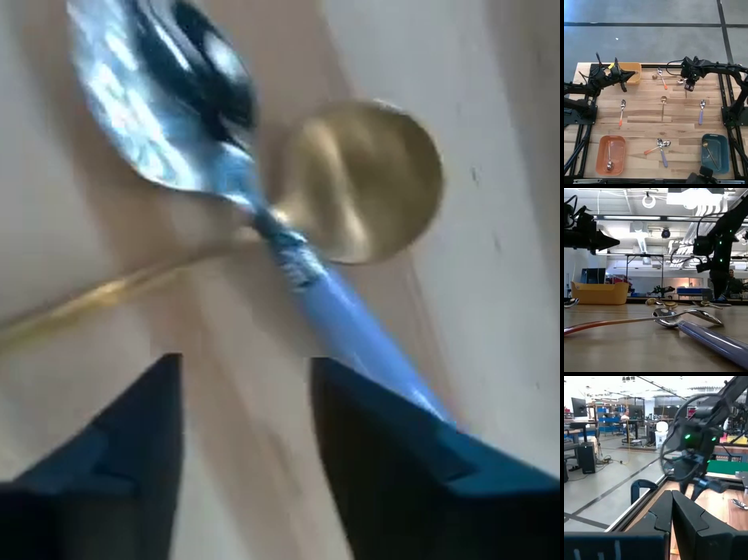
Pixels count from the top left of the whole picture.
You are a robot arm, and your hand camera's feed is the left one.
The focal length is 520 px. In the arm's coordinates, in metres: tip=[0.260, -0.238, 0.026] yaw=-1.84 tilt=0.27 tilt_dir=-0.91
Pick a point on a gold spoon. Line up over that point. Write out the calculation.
Gold spoon: at (361, 176)
Going straight down, the gripper lands at: (228, 335)
Gap right in the image ~ 0.032 m
Gap up in the image ~ 0.044 m
Image right, in the arm's axes = (cos(yaw), sin(yaw)) = (cos(-1.84), sin(-1.84)) = (-0.266, -0.964)
Image up, in the arm's axes = (-sin(yaw), cos(yaw)) = (0.964, -0.266)
Move = gap right * image right + gap up * image up = 0.032 * (-0.266, -0.964) + 0.044 * (0.964, -0.266) = (0.034, -0.043) m
New position = tip + move = (0.260, -0.238) + (0.034, -0.043) = (0.294, -0.281) m
Distance to move = sqrt(0.034**2 + (-0.043)**2) = 0.055 m
Lined up already (within 0.02 m)? 0.055 >= 0.02, so no
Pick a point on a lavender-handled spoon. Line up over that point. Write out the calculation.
Lavender-handled spoon: at (168, 80)
Going straight down, the gripper lands at: (228, 335)
Gap right in the image ~ -0.017 m
Gap up in the image ~ 0.066 m
Image right, in the arm's axes = (cos(yaw), sin(yaw)) = (cos(-1.84), sin(-1.84)) = (-0.266, -0.964)
Image up, in the arm's axes = (-sin(yaw), cos(yaw)) = (0.964, -0.266)
Move = gap right * image right + gap up * image up = -0.017 * (-0.266, -0.964) + 0.066 * (0.964, -0.266) = (0.068, -0.001) m
New position = tip + move = (0.260, -0.238) + (0.068, -0.001) = (0.328, -0.239) m
Distance to move = sqrt(0.068**2 + (-0.001)**2) = 0.068 m
Lined up already (within 0.02 m)? 0.068 >= 0.02, so no
